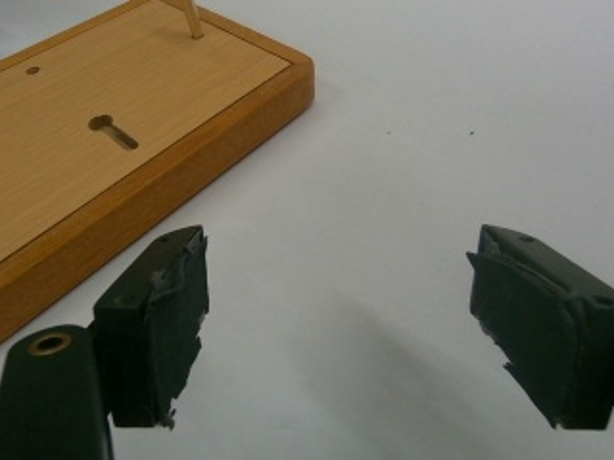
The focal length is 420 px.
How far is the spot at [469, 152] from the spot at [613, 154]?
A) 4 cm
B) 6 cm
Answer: B)
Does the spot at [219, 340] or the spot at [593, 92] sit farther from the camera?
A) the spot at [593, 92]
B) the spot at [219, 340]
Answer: A)
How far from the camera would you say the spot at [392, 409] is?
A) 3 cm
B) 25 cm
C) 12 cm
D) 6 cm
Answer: C)
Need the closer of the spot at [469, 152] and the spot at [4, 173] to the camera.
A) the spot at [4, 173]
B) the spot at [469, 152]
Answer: A)
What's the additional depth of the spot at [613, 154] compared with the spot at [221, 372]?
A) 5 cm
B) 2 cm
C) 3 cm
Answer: A)
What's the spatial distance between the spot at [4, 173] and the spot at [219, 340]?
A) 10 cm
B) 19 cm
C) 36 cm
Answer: A)
